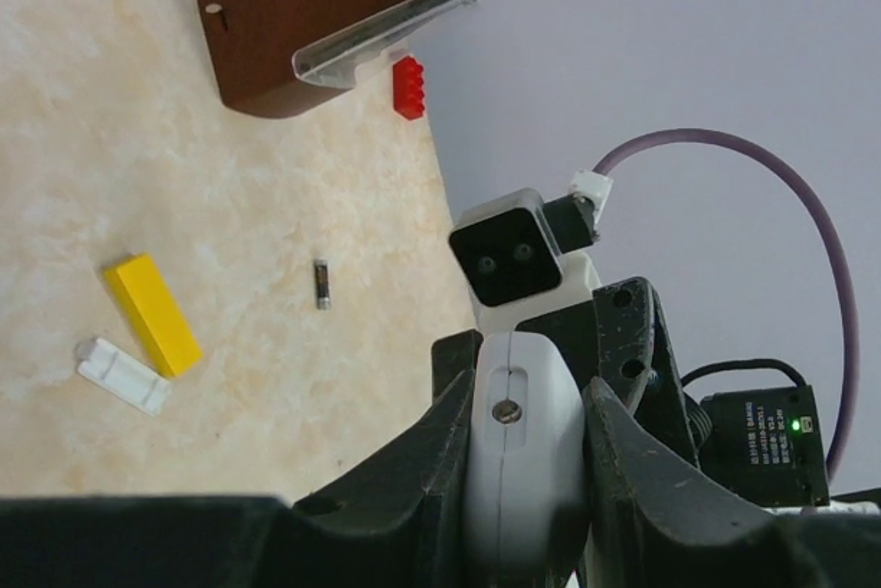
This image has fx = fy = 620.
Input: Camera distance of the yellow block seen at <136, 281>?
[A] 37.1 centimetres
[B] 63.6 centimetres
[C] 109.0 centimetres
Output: A
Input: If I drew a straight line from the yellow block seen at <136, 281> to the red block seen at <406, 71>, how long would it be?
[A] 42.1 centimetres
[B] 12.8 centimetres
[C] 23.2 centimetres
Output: A
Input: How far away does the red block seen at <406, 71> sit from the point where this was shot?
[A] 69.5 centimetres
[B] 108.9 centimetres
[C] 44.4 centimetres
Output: A
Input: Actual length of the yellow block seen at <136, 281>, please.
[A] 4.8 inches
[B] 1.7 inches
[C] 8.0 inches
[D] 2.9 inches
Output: D
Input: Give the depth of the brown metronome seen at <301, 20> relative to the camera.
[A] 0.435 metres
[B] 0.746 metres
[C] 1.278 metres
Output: A
